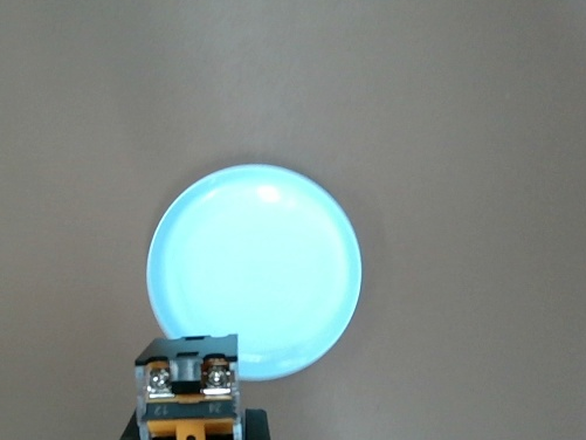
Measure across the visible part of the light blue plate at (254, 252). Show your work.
Actual size ≈ 18.5 cm
Edges: (164, 216), (349, 319)
Apparent size = √((349 − 164)² + (319 − 216)²) = 212 px
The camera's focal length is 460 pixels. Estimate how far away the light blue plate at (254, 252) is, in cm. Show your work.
Distance from the camera = focal length × actual size / apparent size = 460 × 18.5 / 212 = 40.1 cm
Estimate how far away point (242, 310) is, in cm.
41.2
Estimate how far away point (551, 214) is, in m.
0.39
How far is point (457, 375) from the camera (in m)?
0.41
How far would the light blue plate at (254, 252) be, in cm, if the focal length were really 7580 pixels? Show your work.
Distance from the camera = focal length × actual size / apparent size = 7580 × 18.5 / 212 = 661.5 cm
